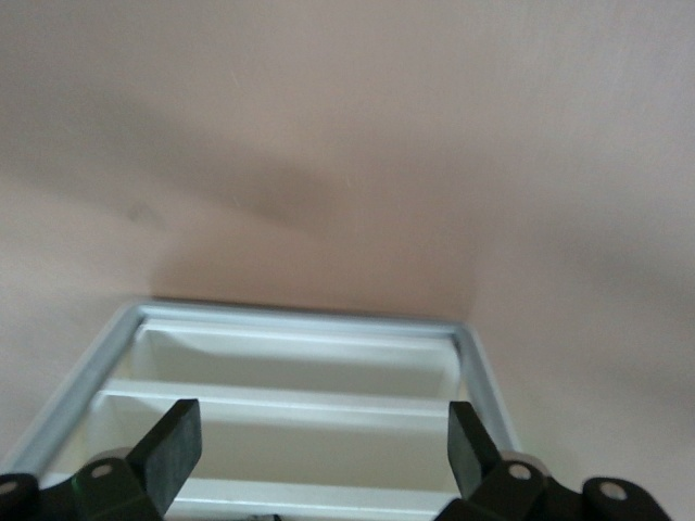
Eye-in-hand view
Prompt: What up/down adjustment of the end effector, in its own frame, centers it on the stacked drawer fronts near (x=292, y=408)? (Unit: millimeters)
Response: down 44

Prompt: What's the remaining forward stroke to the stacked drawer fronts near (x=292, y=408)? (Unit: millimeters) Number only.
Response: 113

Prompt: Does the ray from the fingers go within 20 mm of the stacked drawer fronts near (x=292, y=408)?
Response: Nope.

